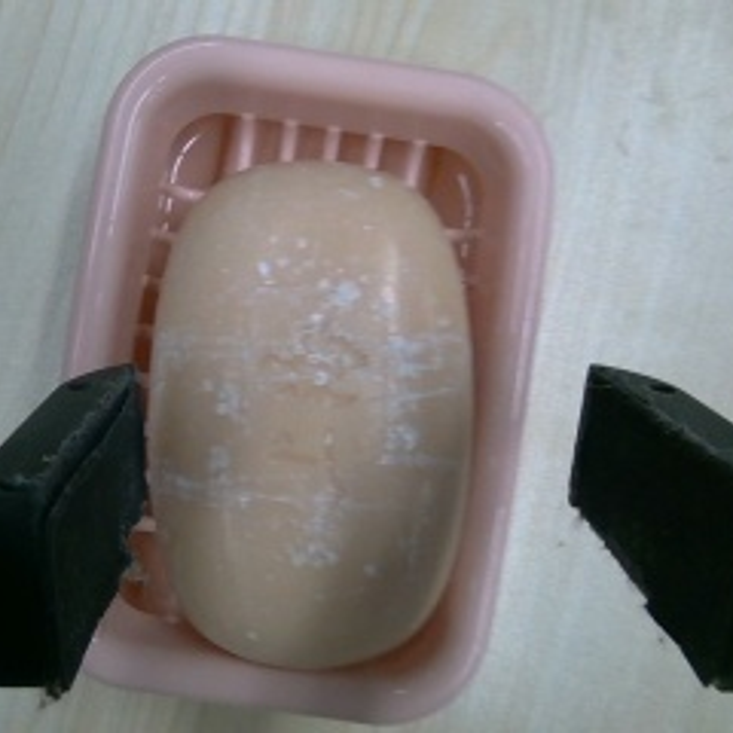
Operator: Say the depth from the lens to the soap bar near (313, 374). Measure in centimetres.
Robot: 10.9
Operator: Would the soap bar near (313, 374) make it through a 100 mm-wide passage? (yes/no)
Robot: Yes
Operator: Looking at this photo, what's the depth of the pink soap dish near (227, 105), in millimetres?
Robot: 132
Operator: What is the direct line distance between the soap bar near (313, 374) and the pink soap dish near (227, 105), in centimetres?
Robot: 6.0
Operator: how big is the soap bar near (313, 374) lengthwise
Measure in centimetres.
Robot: 8.9
